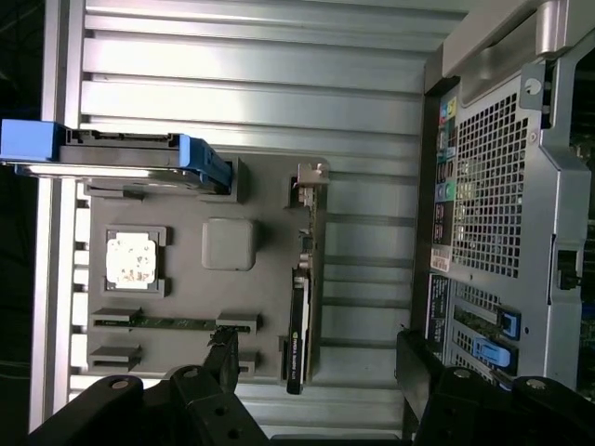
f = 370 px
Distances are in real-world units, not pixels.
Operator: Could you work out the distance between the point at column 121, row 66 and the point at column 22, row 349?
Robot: Approx. 126.2 centimeters
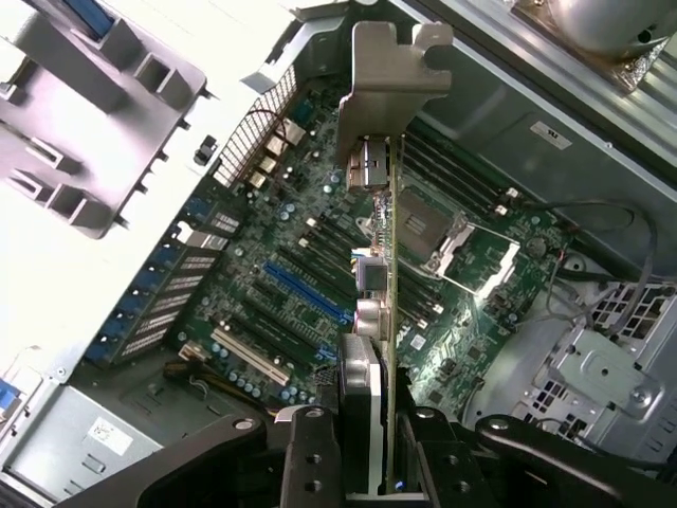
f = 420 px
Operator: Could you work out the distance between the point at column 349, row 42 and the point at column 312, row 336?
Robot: Approx. 26.4 centimeters
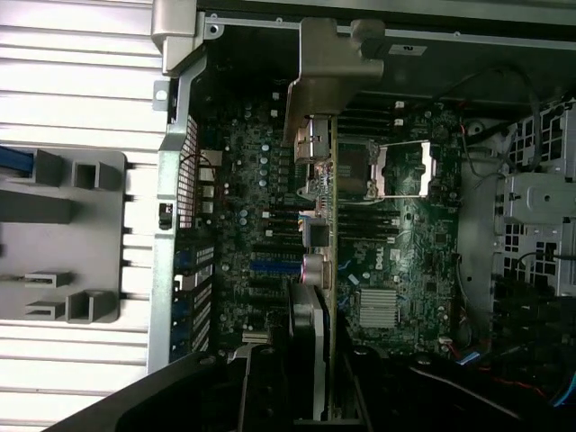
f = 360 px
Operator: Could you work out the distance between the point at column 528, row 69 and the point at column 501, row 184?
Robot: Approx. 15.1 centimeters
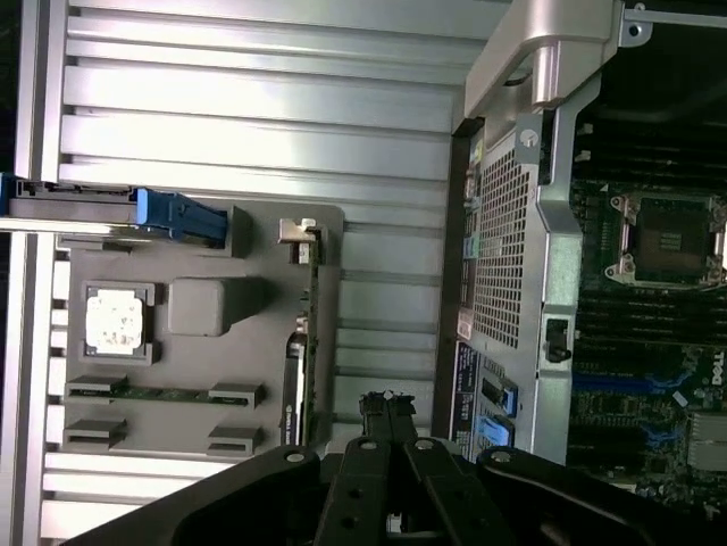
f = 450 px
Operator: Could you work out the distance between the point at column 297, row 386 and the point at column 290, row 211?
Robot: Approx. 14.5 centimeters
